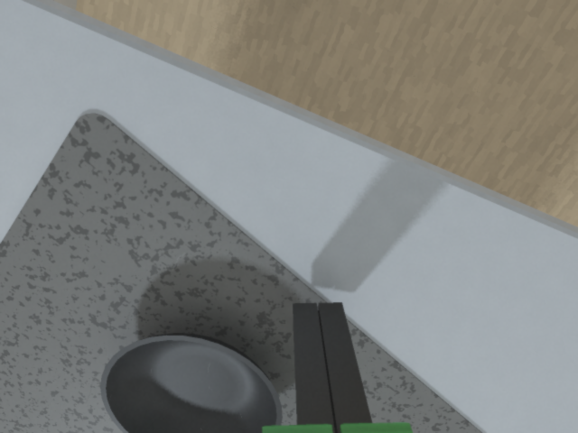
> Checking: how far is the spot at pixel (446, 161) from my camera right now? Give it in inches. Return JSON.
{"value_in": 29.3}
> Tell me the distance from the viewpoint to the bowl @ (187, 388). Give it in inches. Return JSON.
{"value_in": 7.9}
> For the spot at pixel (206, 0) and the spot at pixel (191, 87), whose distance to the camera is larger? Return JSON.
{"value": "spot at pixel (206, 0)"}
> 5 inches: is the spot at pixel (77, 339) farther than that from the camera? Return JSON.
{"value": true}
